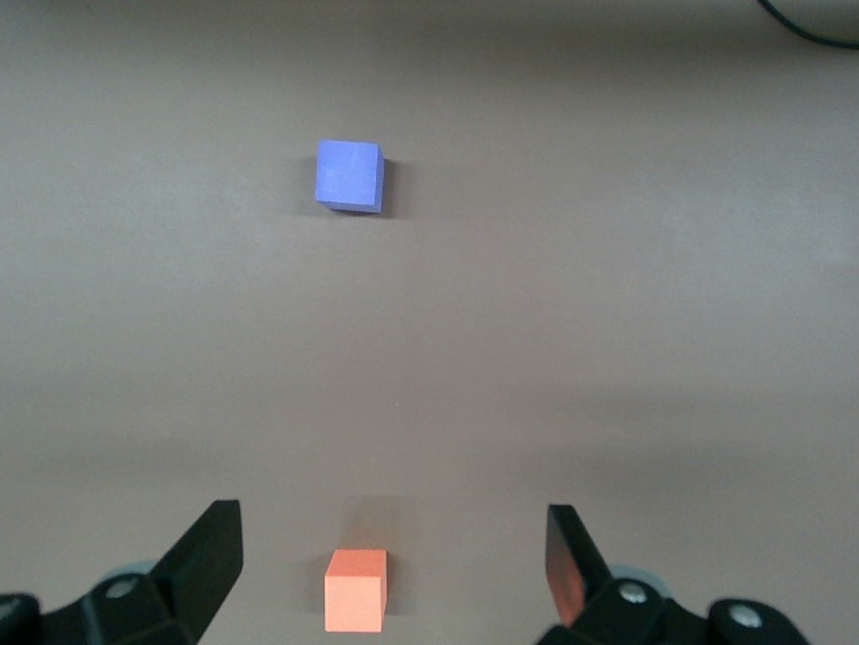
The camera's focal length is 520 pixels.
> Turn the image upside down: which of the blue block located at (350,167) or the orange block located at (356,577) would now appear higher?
The orange block.
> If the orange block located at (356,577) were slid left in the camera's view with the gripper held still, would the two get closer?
No.
